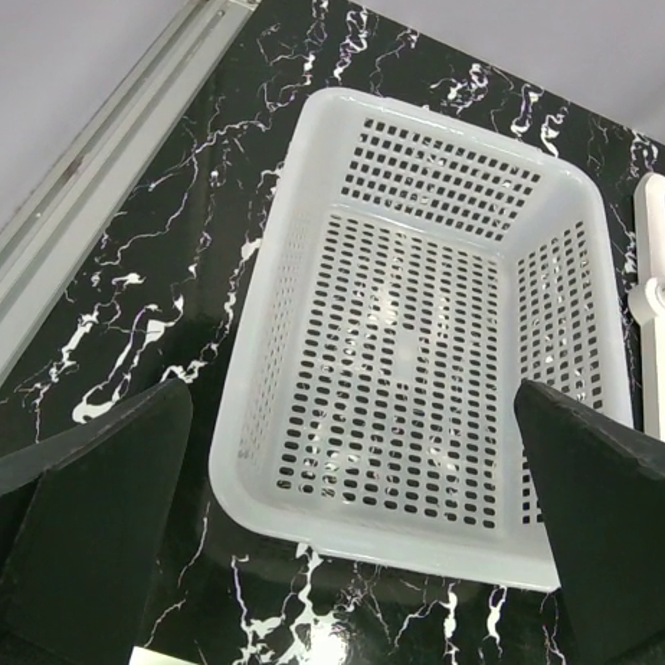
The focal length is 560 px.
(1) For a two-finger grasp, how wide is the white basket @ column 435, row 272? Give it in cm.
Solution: Close to 26.5cm.
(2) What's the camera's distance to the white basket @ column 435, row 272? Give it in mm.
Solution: That's 519mm.
